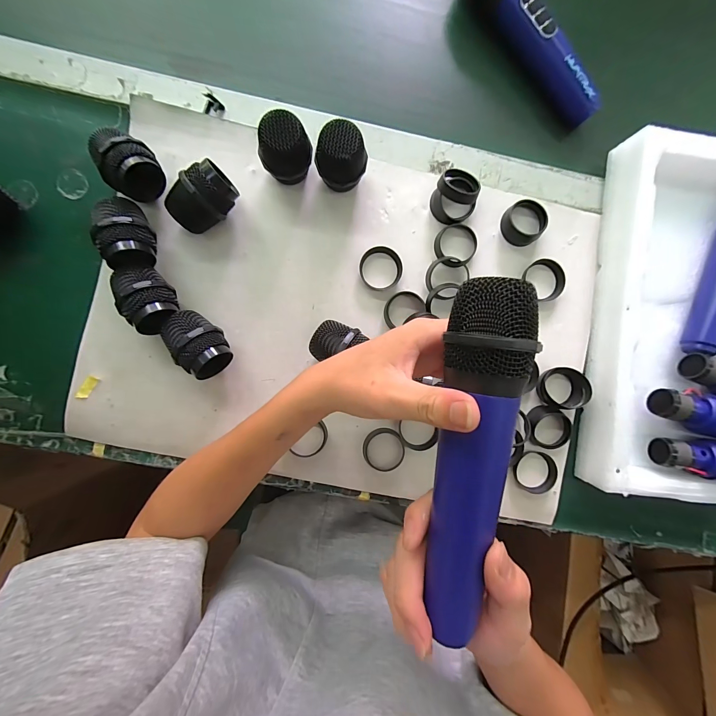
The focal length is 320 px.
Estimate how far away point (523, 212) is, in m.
0.33
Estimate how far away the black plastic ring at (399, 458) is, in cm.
33.8
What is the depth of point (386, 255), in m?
0.33
